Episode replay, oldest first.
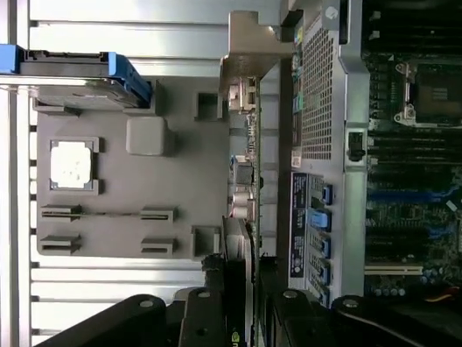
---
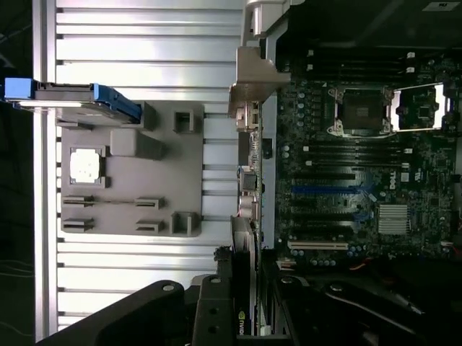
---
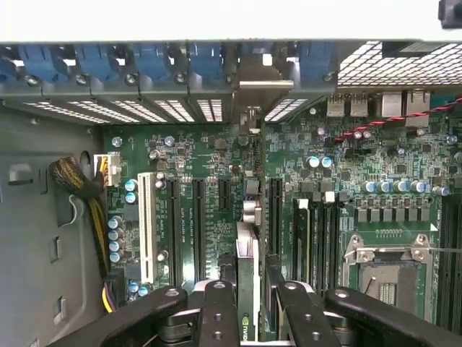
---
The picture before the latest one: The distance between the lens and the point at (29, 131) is 1262 mm.
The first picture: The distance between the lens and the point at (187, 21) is 389 mm.
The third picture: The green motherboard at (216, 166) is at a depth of 227 mm.
